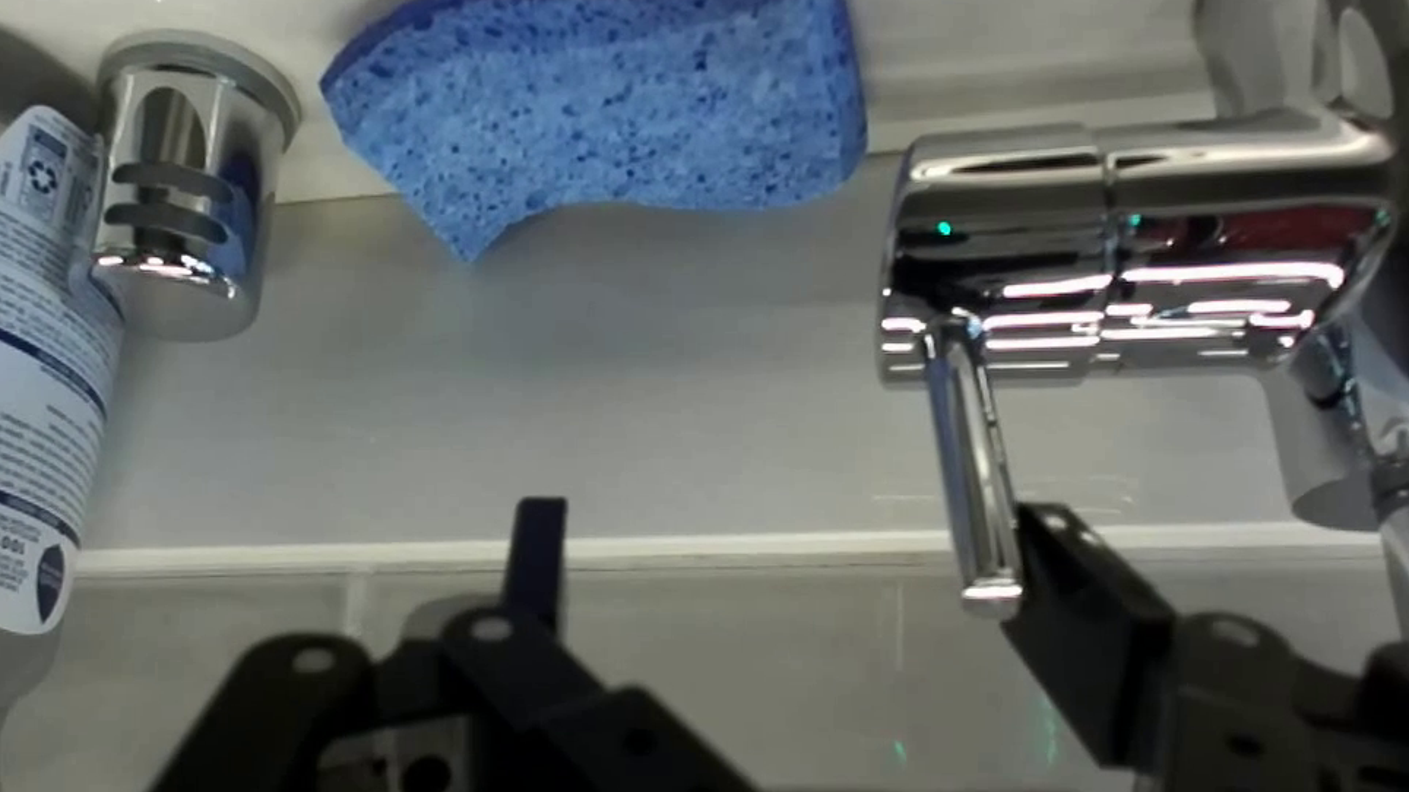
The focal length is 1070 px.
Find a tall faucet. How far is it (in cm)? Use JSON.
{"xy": [1276, 241], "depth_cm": 18.0}
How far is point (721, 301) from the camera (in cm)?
27.0
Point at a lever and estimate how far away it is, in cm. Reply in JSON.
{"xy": [978, 490], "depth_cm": 15.8}
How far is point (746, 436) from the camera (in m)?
0.258
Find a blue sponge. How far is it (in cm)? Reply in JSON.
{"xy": [646, 84], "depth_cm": 22.8}
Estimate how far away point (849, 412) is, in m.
0.255
